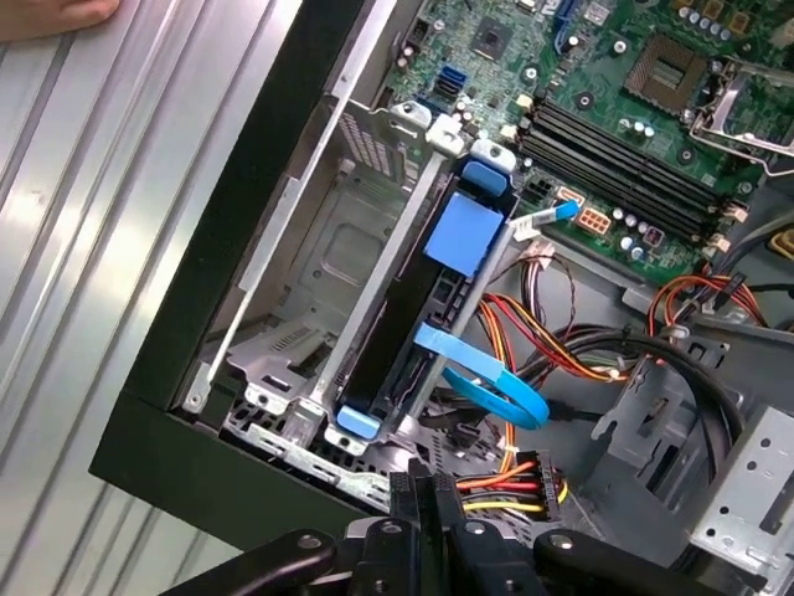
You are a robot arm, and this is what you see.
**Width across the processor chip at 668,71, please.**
About 4.0 cm.

